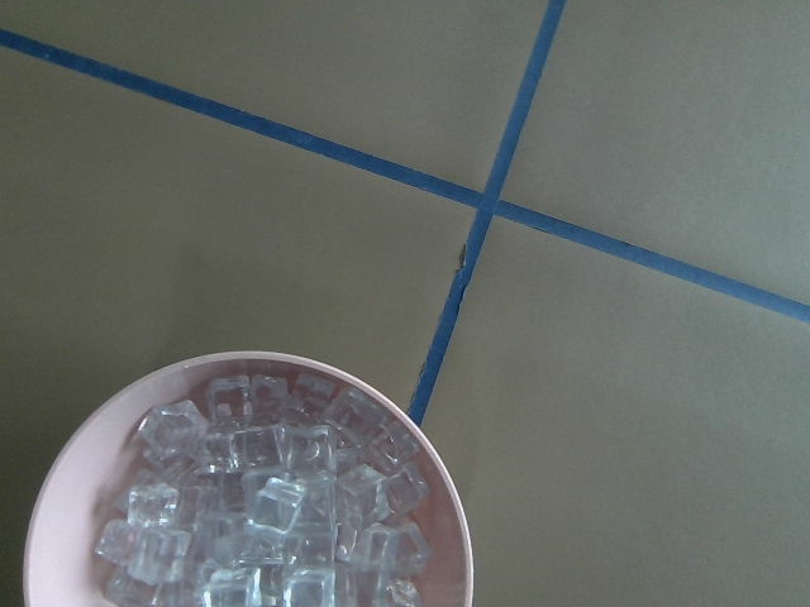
Question: To slide the bowl located at (96, 462) to the nearest side edge of the photo, which way should it move, right or left? Format: JSON
Answer: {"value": "left"}

Question: From the viewpoint of someone looking out from the camera, is the ice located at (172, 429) on their left or right? Format: JSON
Answer: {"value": "left"}

Question: In photo terms, if a rope tied to the ice is pulled rightwards, does the ice move toward the centre or away from the centre? Format: JSON
Answer: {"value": "toward the centre"}

Question: Which of the image's two halves, left or right, should you print if you want the part of the bowl located at (96, 462) in the print? Format: JSON
Answer: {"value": "left"}

